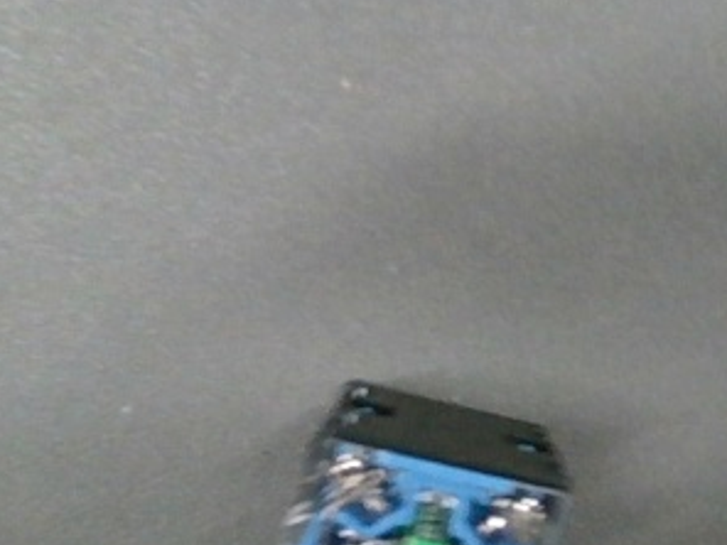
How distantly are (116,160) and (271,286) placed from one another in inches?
1.14

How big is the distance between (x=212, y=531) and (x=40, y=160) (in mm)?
63

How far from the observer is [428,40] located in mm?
140

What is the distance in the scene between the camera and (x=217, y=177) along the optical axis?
14.6cm

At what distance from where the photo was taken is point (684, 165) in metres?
0.139

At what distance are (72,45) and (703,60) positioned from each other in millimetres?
91

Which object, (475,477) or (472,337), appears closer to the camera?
(475,477)

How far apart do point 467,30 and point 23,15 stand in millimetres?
64

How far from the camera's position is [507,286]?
0.144 metres

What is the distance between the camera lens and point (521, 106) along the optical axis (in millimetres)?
140

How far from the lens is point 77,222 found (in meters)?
0.148

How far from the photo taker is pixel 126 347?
15.1 cm

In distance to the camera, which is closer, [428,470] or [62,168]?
[428,470]

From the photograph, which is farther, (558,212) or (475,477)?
(558,212)

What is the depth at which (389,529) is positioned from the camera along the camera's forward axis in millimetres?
121

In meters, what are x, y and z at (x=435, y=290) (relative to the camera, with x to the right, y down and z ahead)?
(0.011, 0.003, 0.145)

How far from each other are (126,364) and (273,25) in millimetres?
56

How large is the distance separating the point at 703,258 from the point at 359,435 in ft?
0.195

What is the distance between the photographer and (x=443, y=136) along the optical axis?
142 millimetres

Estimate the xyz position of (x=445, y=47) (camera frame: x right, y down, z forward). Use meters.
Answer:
(0.012, -0.032, 0.140)

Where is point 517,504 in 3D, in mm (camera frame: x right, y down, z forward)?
(20, 30, 119)
